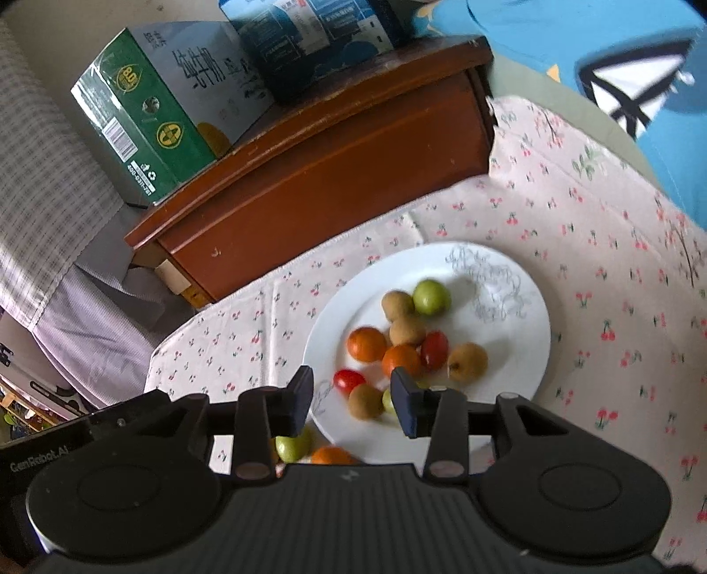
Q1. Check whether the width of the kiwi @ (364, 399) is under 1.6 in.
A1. yep

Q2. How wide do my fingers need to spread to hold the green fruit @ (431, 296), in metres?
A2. around 0.030 m

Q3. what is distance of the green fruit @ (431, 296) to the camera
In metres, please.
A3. around 0.254 m

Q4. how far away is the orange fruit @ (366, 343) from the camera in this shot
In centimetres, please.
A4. around 25.4 cm

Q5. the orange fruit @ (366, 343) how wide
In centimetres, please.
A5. around 3.2 cm

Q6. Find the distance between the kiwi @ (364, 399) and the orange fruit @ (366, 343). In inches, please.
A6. around 1.9 in

